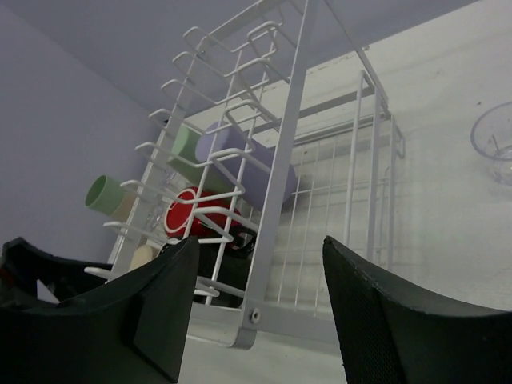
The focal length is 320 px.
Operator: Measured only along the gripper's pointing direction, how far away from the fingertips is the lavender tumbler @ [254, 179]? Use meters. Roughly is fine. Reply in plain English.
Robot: The approach depth from the fingertips to the lavender tumbler @ [254, 179] is about 0.20 meters.
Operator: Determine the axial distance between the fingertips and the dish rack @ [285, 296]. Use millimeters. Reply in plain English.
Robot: Only counting the approach direction, the dish rack @ [285, 296] is forward of the fingertip plane by 89 millimeters.
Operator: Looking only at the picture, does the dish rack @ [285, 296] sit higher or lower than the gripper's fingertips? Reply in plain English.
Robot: The dish rack @ [285, 296] is lower in the picture.
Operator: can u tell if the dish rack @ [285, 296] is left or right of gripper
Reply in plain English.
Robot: The lateral correction needed for the dish rack @ [285, 296] is to the right.
